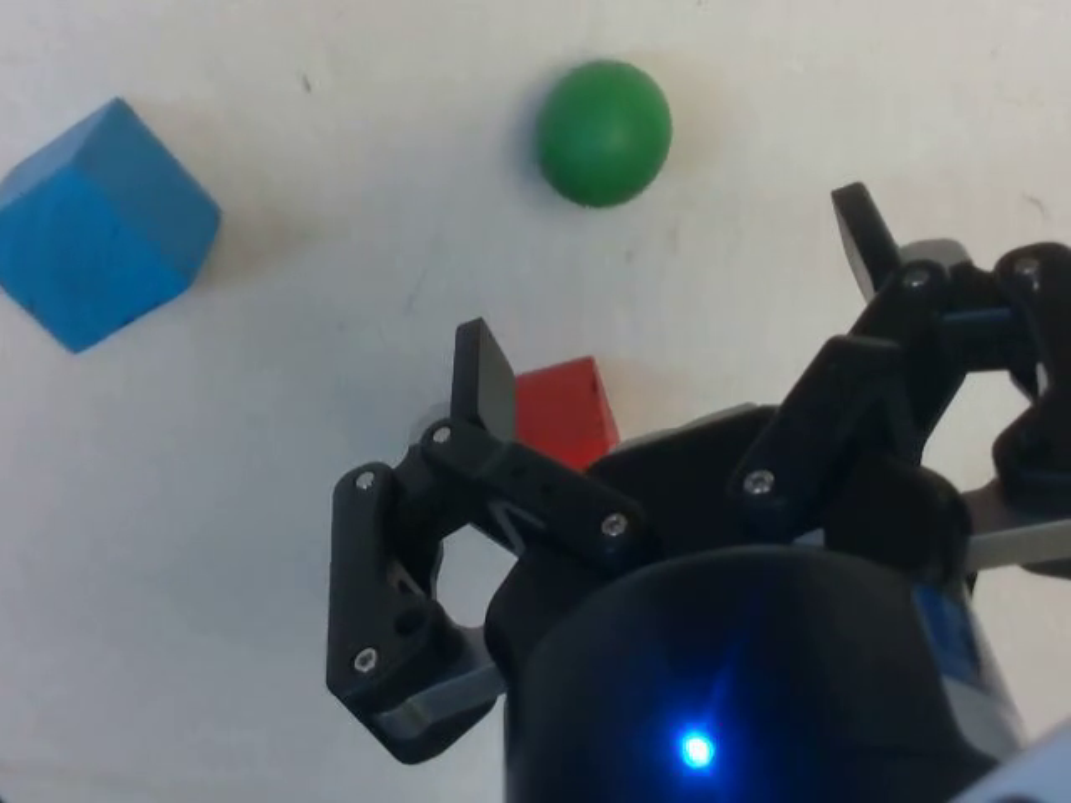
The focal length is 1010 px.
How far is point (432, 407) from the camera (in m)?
0.412
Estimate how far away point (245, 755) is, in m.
0.558
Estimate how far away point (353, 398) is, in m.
0.408
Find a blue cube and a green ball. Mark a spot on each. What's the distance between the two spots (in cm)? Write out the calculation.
Blue cube: at (109, 226), depth ≈ 30.0 cm
Green ball: at (604, 129), depth ≈ 30.2 cm
Offset in the image plane ≈ 14.8 cm
Depth offset = 30.2 − 30.0 = 0.2 cm
Total distance = √(offset in the image plane² + depth offset²) = √(14.8² + 0.2²) = 14.8 cm
